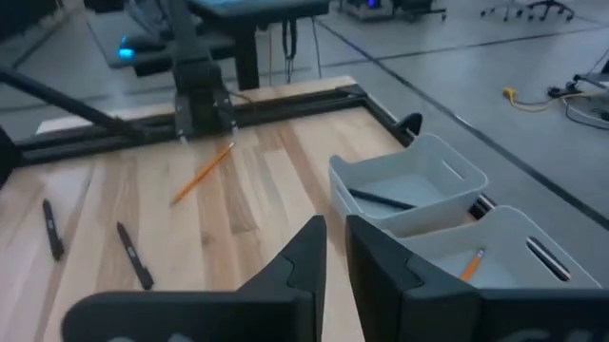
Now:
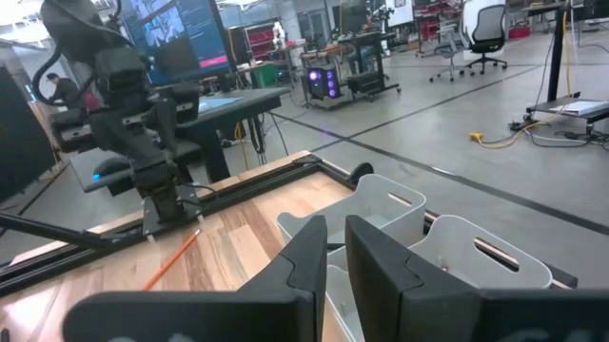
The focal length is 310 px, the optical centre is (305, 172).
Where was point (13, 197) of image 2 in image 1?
[14, 37]
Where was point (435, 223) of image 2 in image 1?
[491, 212]
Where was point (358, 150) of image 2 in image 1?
[384, 76]
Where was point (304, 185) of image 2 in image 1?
[346, 119]
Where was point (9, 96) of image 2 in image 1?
out of view
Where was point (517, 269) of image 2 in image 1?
[565, 279]
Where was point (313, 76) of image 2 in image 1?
out of view
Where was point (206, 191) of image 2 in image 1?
[242, 100]
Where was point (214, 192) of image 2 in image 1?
[250, 103]
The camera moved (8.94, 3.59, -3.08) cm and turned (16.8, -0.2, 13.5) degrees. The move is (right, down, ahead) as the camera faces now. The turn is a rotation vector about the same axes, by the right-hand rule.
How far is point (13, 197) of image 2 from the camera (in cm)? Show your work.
In image 1: (14, 37)
Lens distortion: small
With the camera's turn undone = (14, 37) rotated by (-16.8, 0.2, -13.5) degrees = (18, 201)
Disparity in x = 18 − 13 = 5 px, too small to triangulate
Depth by eye ≈ 380.5 cm
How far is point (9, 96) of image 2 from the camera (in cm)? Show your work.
In image 1: out of view, so can't triangulate
Depth by eye ≈ 383.8 cm
